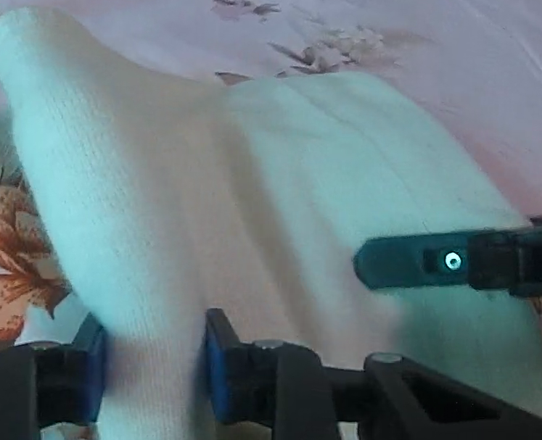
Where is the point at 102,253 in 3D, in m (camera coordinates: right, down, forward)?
(-0.044, 0.009, 0.137)

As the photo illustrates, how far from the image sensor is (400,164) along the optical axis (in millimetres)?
218

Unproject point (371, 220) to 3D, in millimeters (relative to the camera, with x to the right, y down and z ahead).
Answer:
(38, 0, 199)

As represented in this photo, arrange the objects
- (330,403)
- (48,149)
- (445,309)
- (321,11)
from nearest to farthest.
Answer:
(330,403)
(48,149)
(445,309)
(321,11)

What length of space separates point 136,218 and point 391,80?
28.7 centimetres

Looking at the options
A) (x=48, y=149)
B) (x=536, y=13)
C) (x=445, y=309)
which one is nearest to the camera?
(x=48, y=149)

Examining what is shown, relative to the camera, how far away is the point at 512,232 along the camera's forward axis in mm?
153

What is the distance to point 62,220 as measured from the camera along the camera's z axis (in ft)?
0.474

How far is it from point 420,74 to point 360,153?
0.714ft

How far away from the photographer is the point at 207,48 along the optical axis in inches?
13.15

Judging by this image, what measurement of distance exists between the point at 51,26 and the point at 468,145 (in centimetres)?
28.5

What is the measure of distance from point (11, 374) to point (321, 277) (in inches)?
4.70

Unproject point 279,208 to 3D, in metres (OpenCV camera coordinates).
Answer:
(0.003, -0.004, 0.197)

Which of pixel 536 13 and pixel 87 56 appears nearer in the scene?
pixel 87 56

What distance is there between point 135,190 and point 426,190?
120mm

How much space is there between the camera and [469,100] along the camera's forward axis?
0.404 m

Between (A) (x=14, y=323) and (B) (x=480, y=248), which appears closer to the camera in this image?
(B) (x=480, y=248)

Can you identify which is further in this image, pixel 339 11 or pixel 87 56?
pixel 339 11

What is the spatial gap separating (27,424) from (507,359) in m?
0.181

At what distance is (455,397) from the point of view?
0.280ft

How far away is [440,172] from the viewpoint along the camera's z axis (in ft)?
0.725

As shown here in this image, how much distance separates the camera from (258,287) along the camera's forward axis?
0.576 feet

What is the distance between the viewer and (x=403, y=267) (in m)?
0.187
